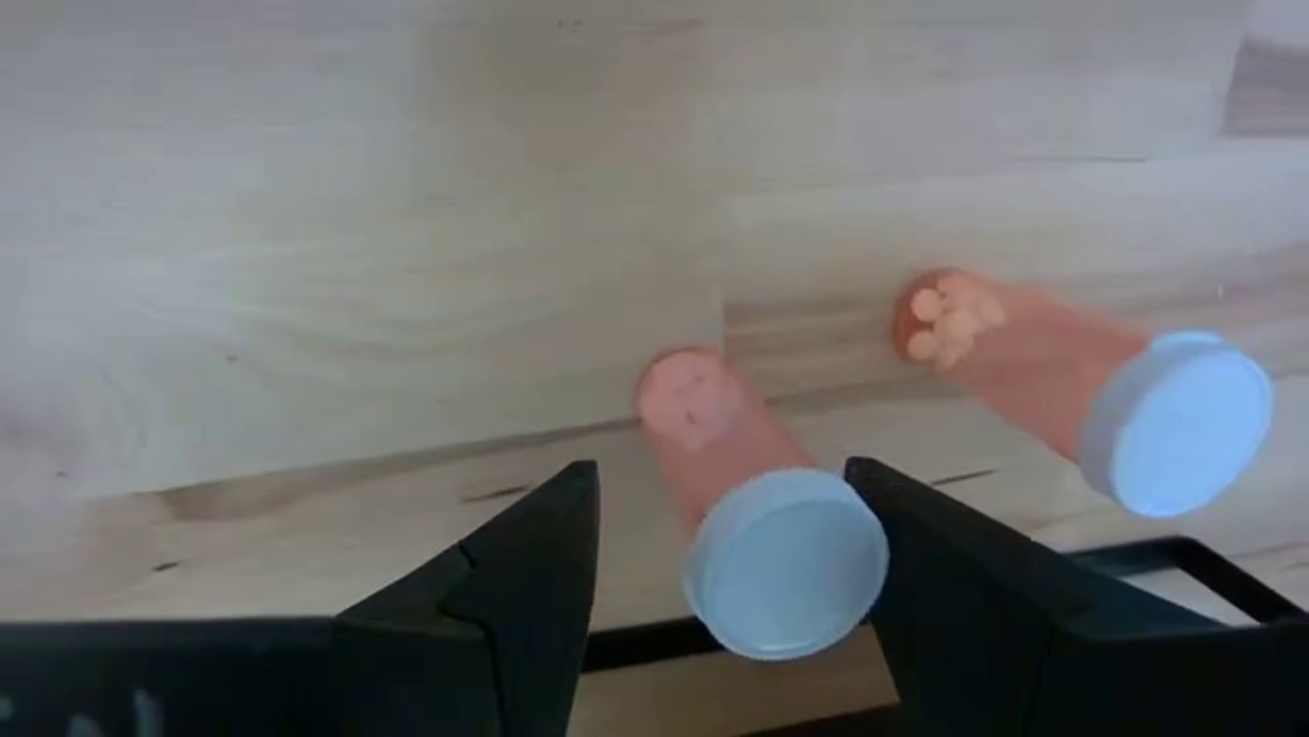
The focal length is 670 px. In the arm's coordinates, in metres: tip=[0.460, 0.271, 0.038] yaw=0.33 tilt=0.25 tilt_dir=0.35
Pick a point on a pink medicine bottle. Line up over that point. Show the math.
Pink medicine bottle: pixel (1148, 406)
Going straight down, the gripper lands at: (722, 490)
Error right in the image ≈ 0.049 m
Error up in the image ≈ 0.021 m
Image right, in the arm's axes = (cos(yaw), sin(yaw)) = (cos(0.33), sin(0.33)) = (0.946, 0.324)
Image up, in the arm's axes = (-sin(yaw), cos(yaw)) = (-0.324, 0.946)
Move = error right × image right + error up × image up = 0.049 × (0.946, 0.324) + 0.021 × (-0.324, 0.946) = (0.040, 0.036) m
Target = tip + move = (0.460, 0.271) + (0.040, 0.036) = (0.500, 0.307) m
Distance to move = √(0.040² + 0.036²) = 0.054 m
Lined up before moving (within 0.02 m)? 0.054 ≥ 0.02, so no
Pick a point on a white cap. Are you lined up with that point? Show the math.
White cap: pixel (784, 576)
Going straight down, the gripper lands at: (722, 490)
Error right in the image ≈ -0.002 m
Error up in the image ≈ 0.004 m
Image right, in the arm's axes = (cos(yaw), sin(yaw)) = (cos(0.33), sin(0.33)) = (0.946, 0.324)
Image up, in the arm's axes = (-sin(yaw), cos(yaw)) = (-0.324, 0.946)
Move = error right × image right + error up × image up = -0.002 × (0.946, 0.324) + 0.004 × (-0.324, 0.946) = (-0.003, 0.003) m
Target = tip + move = (0.460, 0.271) + (-0.003, 0.003) = (0.457, 0.274) m
Distance to move = √((-0.003)² + 0.003²) = 0.004 m
Lined up (within 0.02 m)? 0.004 < 0.02, so yes
